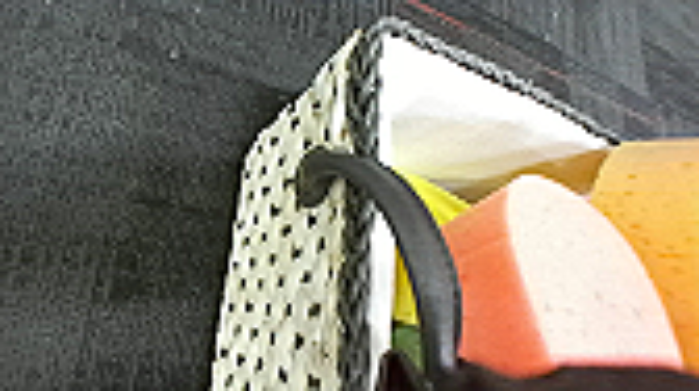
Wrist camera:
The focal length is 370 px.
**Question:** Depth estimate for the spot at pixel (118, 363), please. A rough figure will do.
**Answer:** 10 inches

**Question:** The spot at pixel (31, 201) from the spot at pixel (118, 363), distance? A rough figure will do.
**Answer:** 5 inches

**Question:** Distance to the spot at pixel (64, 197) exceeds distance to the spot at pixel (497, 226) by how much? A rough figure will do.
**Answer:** 4 inches

